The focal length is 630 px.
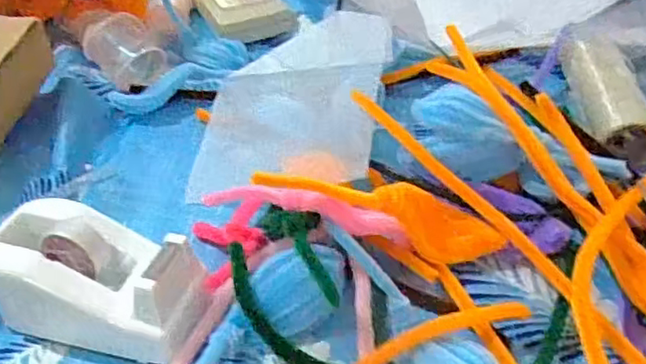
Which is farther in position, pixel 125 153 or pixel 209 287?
pixel 125 153

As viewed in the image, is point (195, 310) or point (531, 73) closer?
point (195, 310)

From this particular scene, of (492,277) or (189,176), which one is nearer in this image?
(492,277)

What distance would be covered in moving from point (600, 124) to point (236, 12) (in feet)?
0.964

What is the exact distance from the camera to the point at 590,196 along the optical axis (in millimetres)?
337

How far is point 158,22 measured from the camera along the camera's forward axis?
1.671 ft

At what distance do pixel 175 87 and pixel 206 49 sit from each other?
0.177 ft

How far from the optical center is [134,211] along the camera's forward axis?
368 millimetres

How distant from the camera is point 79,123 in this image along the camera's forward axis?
1.415 feet

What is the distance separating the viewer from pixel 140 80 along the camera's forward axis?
0.488 metres

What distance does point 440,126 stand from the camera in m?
0.357

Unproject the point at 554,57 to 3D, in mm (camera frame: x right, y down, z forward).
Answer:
(165, -89, 461)

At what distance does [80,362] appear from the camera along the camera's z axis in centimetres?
28.7

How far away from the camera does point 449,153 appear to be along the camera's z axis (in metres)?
0.352

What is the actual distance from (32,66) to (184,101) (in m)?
0.107

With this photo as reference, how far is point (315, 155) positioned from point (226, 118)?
0.088 m

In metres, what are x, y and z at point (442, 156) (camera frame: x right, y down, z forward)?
(0.065, -0.014, 0.352)

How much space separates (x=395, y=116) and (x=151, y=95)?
19.5cm

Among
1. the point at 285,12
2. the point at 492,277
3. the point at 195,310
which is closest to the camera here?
the point at 195,310

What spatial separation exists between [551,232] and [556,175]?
0.095ft

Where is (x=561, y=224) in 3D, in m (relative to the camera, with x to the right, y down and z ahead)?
(0.121, 0.021, 0.332)

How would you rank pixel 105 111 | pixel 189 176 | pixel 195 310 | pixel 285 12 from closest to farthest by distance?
pixel 195 310, pixel 189 176, pixel 105 111, pixel 285 12

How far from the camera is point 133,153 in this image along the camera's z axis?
1.369ft
